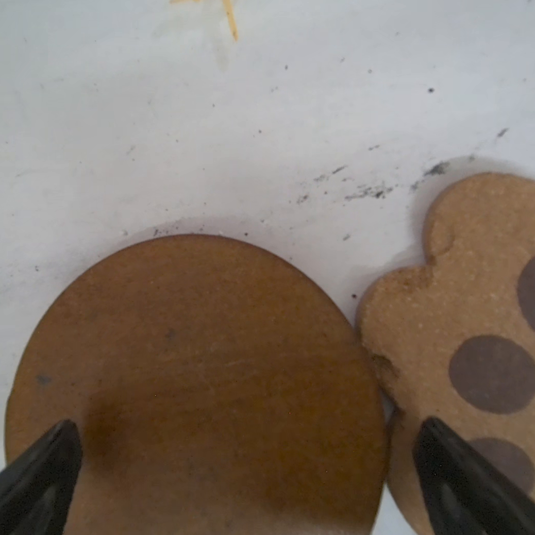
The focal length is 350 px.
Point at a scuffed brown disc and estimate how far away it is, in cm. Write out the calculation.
Pixel: (195, 352)
Edge pixels: (9, 399), (379, 399)
Size in the image = 379 - 9 = 370 px
Physical size ≈ 10.7 cm
Depth = focal length * physical size / size in the image = 350 * 10.7 / 370 = 10.1 cm
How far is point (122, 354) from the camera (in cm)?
10.3
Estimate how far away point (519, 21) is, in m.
0.110
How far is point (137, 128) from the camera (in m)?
0.117
